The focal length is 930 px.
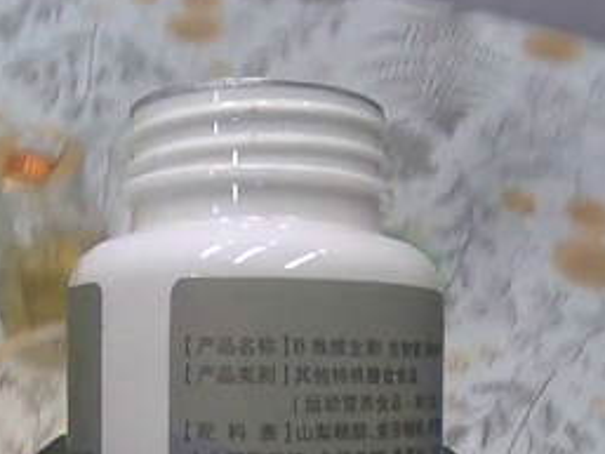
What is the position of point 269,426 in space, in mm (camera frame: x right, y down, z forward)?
(-4, 22, 100)

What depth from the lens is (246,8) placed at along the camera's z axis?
0.652 metres

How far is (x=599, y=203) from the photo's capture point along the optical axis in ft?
1.698

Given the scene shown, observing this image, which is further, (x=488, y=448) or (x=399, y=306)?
(x=488, y=448)

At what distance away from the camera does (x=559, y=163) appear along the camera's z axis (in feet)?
1.780

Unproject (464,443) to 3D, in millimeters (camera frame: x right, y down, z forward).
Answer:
(68, 91, 383)

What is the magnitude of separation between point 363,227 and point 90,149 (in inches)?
16.59

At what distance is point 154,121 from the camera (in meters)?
0.117

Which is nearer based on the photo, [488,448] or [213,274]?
[213,274]

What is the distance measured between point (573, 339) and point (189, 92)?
356 mm

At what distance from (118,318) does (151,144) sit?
0.024 metres

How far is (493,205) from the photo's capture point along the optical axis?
50.8 centimetres

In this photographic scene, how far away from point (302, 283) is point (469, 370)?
1.069 ft

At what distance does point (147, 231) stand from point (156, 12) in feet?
1.797

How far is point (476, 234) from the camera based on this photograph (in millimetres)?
489

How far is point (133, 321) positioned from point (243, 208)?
0.019 meters

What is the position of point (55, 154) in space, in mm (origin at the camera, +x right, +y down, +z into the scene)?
(-94, -27, 353)

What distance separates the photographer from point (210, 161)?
11.3 cm

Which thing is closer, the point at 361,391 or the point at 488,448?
the point at 361,391

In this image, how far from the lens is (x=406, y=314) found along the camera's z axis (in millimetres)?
110

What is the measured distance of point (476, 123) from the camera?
0.568 meters
